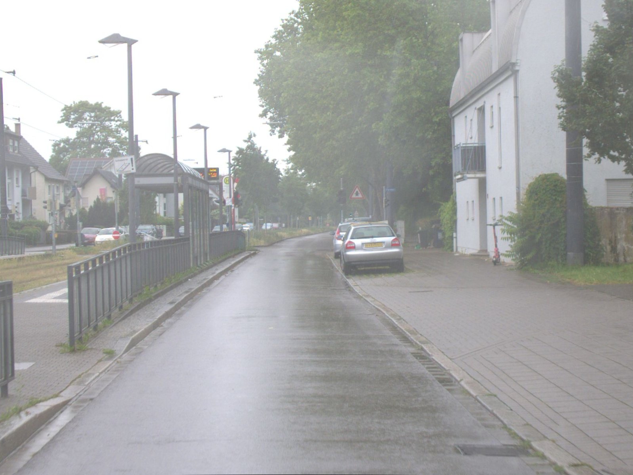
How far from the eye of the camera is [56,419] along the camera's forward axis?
1014 cm

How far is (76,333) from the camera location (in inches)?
666

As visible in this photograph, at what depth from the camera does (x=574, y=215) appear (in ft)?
110

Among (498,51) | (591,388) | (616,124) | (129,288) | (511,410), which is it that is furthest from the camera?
(498,51)

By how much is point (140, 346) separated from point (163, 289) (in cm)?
777

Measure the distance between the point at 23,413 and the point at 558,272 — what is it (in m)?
23.2

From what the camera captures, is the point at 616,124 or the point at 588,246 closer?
the point at 616,124

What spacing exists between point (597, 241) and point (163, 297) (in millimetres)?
13663

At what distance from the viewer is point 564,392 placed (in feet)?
39.4

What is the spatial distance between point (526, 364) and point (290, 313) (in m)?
7.78

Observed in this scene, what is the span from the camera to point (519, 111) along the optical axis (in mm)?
40303

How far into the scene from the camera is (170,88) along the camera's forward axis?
1308 inches

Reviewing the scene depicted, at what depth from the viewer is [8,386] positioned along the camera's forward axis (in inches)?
442

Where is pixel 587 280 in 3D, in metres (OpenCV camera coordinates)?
(5.68, 0.90, 28.58)

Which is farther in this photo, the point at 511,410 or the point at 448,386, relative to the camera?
the point at 448,386

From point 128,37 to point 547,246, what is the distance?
14.4 metres

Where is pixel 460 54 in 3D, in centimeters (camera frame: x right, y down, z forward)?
(624, -786, 5874)

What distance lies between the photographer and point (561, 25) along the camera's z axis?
3780cm

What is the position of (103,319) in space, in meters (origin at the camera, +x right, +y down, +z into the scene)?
(-2.71, 1.04, 17.21)

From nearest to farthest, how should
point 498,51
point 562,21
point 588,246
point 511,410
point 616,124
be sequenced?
point 511,410
point 616,124
point 588,246
point 562,21
point 498,51

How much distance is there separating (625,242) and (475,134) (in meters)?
18.0

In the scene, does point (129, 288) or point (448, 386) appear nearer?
point (448, 386)

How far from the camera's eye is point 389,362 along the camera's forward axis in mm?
14796
